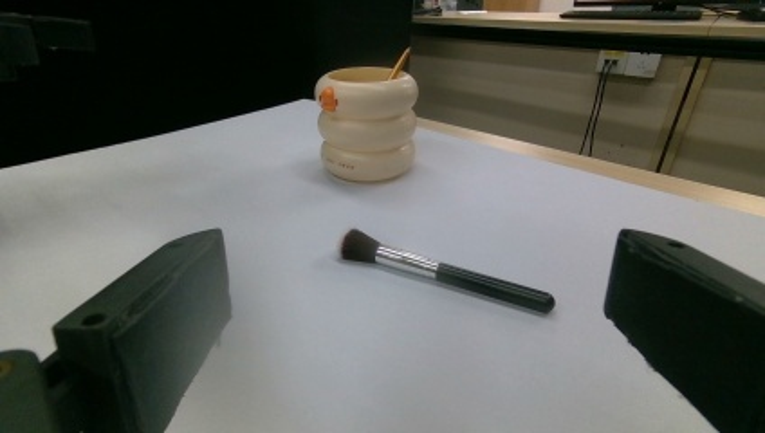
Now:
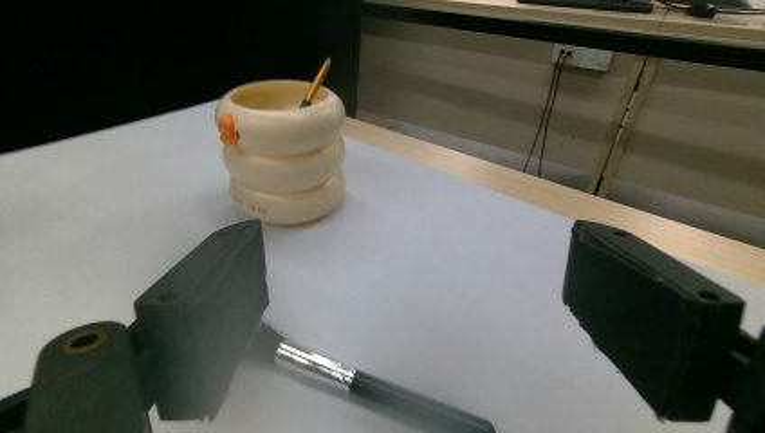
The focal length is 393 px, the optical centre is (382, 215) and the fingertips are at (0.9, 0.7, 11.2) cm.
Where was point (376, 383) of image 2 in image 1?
[456, 269]
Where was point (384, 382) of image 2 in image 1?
[462, 269]
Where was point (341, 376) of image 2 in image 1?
[429, 266]
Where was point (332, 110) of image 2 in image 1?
[409, 86]
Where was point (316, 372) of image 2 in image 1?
[408, 264]
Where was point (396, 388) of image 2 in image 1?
[472, 273]
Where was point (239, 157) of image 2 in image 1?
[333, 123]
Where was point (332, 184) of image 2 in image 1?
[405, 150]
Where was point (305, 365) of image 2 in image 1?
[399, 259]
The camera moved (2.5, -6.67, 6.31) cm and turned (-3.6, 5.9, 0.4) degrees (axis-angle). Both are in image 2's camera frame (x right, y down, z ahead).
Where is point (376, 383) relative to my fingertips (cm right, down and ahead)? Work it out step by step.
In image 1: (456, 269)
Lens distortion: small
Corrected for the turn = (456, 269) rotated by (3.6, -5.9, -0.4) degrees = (415, 243)
Parallax in y = 243 - 383 = -140 px
Pixels from centre = 243 - 215 = 28 px
Depth = (focal length × move down - pixels from centre × move ahead) / parallax = (393 × (-6.67) - 28 × 6.31) / (-140) = (-2621.31 - 176.68) / (-140) = -2797.99 / (-140) = 20.0 cm
Right of the camera = (x - centre x) × depth / focal length = (376 - 382) × 20.0 / 393 = -0.3 cm
Down from the camera = (y - centre y) × depth / focal length = (383 - 215) × 20.0 / 393 = 8.5 cm
Offset = (right, down, depth) - fingertips = (-0.3, 8.5, 20.0) - (0.9, 0.7, 11.2) = (-1.2, 7.8, 8.8) cm
If I closed now, would that point be between the fingertips? no
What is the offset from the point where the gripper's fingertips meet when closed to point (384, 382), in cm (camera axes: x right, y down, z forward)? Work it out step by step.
In image 1: (462, 269)
Lens distortion: small
Corrected for the turn = (462, 269) rotated by (3.6, -5.9, -0.4) degrees = (420, 243)
Parallax in y = 243 - 382 = -139 px
Pixels from centre = 243 - 215 = 28 px
Depth = (focal length × move down - pixels from centre × move ahead) / parallax = (393 × (-6.67) - 28 × 6.31) / (-139) = (-2621.31 - 176.68) / (-139) = -2797.99 / (-139) = 20.1 cm
Right of the camera = (x - centre x) × depth / focal length = (384 - 382) × 20.1 / 393 = 0.1 cm
Down from the camera = (y - centre y) × depth / focal length = (382 - 215) × 20.1 / 393 = 8.5 cm
Offset = (right, down, depth) - fingertips = (0.1, 8.5, 20.1) - (0.9, 0.7, 11.2) = (-0.8, 7.8, 8.9) cm
If I closed now, would that point be between the fingertips? no
